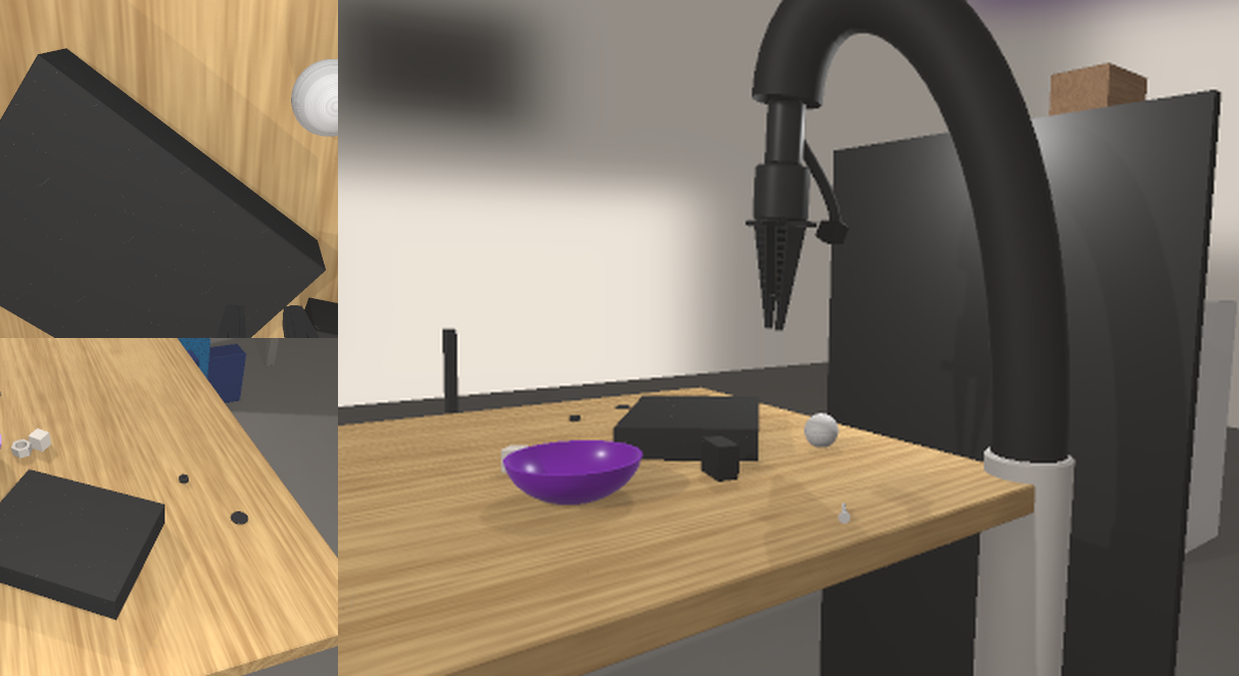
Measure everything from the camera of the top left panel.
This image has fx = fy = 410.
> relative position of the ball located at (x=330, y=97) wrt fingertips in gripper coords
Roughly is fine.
right 0.04m; up 0.05m; forward 0.10m
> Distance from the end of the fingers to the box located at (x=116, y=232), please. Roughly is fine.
0.13m
